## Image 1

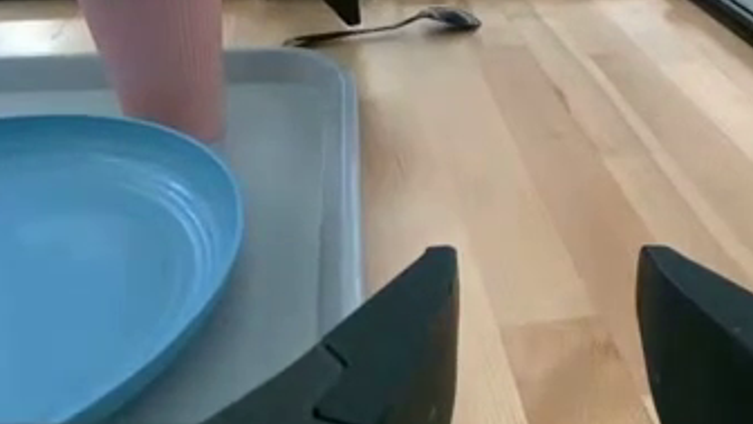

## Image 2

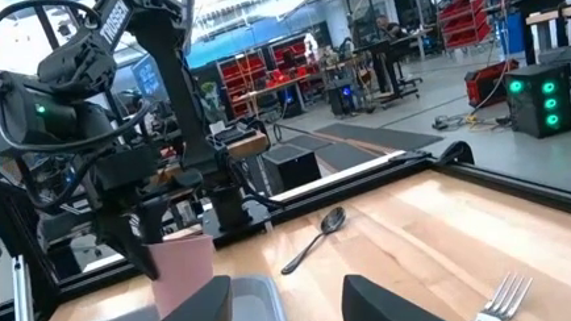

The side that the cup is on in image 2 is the left.
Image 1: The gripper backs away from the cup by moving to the right.
